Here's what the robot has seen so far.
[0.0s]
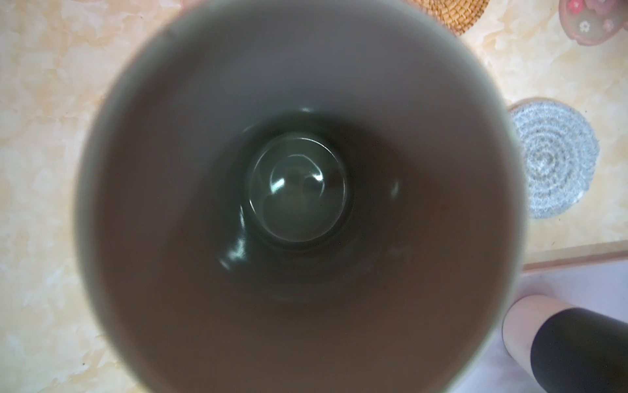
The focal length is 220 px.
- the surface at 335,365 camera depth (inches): 2.5
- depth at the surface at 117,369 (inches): 8.5
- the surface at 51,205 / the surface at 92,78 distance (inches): 4.8
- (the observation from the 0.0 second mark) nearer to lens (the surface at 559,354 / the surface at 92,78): surface at 559,354
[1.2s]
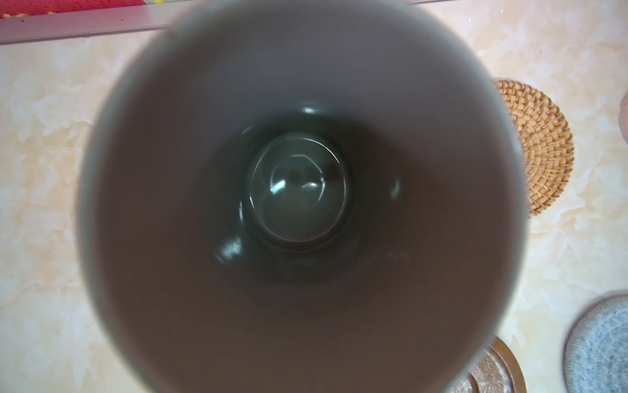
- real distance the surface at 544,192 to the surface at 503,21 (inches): 5.5
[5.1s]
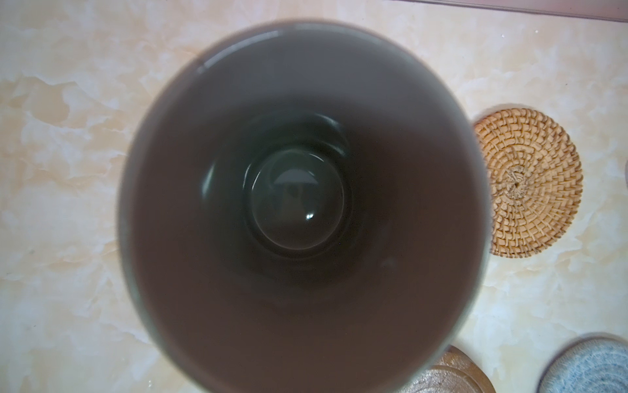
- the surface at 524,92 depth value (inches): 6.9
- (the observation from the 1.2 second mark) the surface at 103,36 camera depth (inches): 7.6
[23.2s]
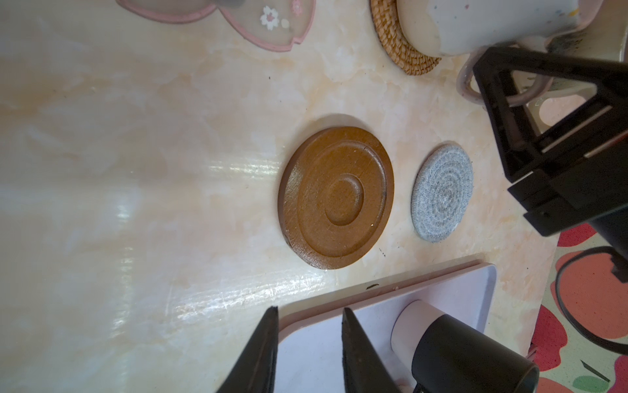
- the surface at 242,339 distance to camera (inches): 6.6
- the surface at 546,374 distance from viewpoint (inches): 23.3
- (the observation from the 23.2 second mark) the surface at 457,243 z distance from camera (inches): 11.7
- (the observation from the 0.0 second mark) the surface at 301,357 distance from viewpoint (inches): 2.6
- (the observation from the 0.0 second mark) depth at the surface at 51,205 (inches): 8.4
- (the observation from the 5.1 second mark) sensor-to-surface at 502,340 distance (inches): 7.0
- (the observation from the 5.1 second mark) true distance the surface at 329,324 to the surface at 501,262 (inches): 6.8
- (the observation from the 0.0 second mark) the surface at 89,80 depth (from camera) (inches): 8.4
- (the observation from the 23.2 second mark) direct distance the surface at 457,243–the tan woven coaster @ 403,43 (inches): 9.7
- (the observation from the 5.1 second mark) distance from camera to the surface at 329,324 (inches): 3.3
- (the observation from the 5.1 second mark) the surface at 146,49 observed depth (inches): 6.1
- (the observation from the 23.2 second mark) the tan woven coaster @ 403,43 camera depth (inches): 7.2
